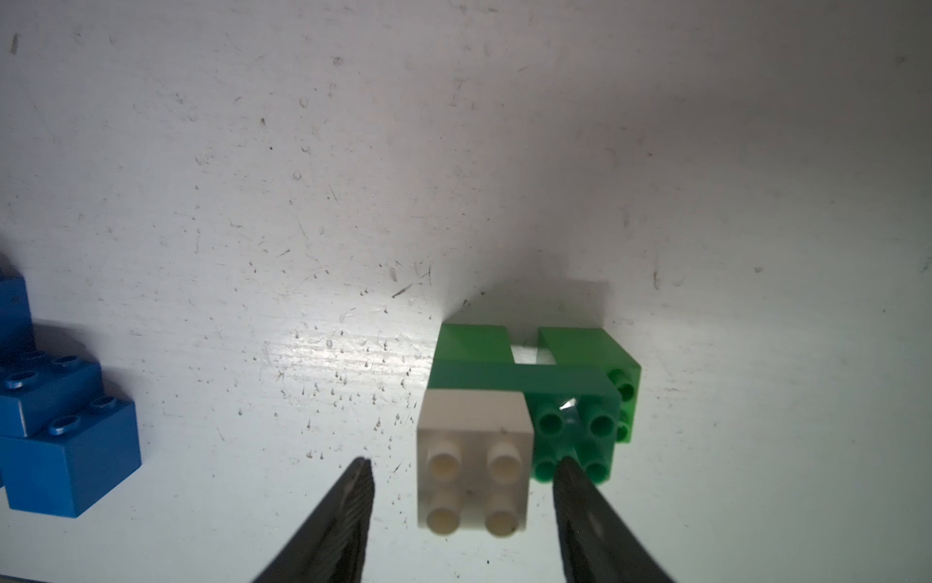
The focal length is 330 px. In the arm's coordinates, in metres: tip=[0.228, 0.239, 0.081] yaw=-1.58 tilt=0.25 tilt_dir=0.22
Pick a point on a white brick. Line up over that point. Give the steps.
White brick: pixel (474, 469)
Going straight down, the gripper lands at: (465, 474)
Error right in the image ≈ 0.002 m
Error up in the image ≈ 0.006 m
Image right, in the arm's axes = (cos(yaw), sin(yaw)) = (cos(-1.58), sin(-1.58)) = (-0.009, -1.000)
Image up, in the arm's axes = (-sin(yaw), cos(yaw)) = (1.000, -0.009)
Move = error right × image right + error up × image up = 0.002 × (-0.009, -1.000) + 0.006 × (1.000, -0.009) = (0.006, -0.002) m
Goal = tip + move = (0.228, 0.239) + (0.006, -0.002) = (0.234, 0.237) m
Length of the move = √(0.006² + (-0.002)²) = 0.006 m
Already lined up (within 0.02 m)? 0.006 < 0.02, so yes
